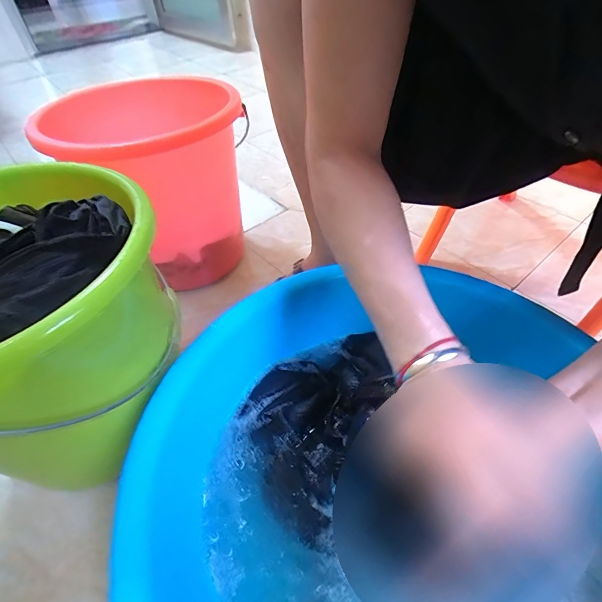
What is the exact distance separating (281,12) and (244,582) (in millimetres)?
539

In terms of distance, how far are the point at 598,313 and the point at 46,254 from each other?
0.687 meters

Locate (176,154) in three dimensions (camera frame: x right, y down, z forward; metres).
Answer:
(-0.166, -0.195, 0.469)

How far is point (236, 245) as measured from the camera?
693mm

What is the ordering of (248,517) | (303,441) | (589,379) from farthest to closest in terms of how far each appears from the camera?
(303,441) > (248,517) > (589,379)

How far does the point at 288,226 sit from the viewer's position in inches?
33.16

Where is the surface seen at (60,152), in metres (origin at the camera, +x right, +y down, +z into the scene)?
(-0.302, -0.186, 0.440)

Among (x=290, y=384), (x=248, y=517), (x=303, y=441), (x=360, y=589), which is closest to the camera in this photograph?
(x=360, y=589)

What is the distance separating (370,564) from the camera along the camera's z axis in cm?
33.4

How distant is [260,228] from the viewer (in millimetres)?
844

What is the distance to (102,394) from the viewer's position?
0.336 m

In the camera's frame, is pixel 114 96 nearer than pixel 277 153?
Yes

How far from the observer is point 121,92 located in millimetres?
605

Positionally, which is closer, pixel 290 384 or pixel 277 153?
pixel 290 384

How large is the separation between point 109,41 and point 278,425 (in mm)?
2468

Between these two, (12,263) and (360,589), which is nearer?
(12,263)

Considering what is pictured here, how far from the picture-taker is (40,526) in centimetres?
43.2

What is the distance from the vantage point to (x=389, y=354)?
11.50 inches

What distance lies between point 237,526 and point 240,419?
115 millimetres

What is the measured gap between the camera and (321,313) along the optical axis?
480 mm

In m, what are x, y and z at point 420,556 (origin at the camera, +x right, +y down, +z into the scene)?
(0.113, 0.242, 0.332)

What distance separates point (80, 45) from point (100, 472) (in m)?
2.288

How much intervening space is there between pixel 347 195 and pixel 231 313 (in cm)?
20.5
